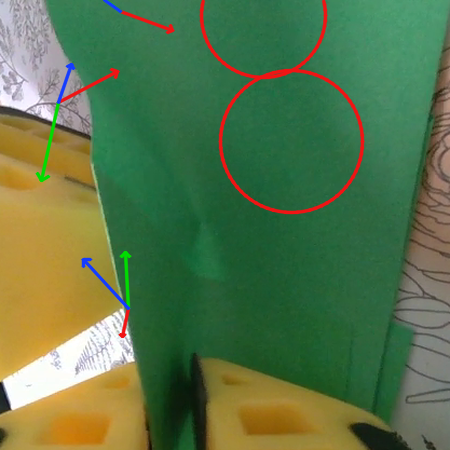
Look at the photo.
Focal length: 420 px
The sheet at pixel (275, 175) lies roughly forty-nine millimetres from the fingertips.
